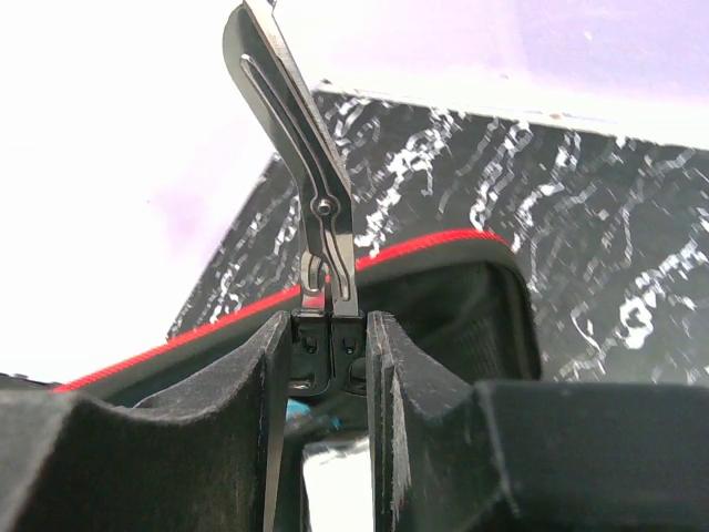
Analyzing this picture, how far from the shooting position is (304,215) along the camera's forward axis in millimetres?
120

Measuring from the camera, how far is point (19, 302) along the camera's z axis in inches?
22.05

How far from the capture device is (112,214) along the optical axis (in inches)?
23.80

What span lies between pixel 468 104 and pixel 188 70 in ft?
1.276

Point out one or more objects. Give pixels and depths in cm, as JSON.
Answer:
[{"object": "scissors", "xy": [321, 200], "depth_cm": 11.6}]

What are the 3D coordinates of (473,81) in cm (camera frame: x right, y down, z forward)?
(14.7, -23.5, 54.0)

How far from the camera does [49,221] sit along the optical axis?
552 millimetres

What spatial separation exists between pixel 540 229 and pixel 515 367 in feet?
0.812

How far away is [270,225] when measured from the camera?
661 millimetres

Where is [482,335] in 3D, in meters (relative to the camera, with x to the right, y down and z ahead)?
(0.063, 0.032, 0.216)

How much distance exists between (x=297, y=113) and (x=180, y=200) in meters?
0.628

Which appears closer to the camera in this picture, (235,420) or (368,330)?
(235,420)

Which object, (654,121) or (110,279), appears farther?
(110,279)

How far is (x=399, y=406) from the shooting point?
2.66 inches

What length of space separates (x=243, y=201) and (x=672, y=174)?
57.8 cm

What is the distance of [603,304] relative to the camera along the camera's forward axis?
396 mm

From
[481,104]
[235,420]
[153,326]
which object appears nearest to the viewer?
[235,420]

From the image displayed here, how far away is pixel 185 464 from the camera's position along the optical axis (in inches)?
1.99
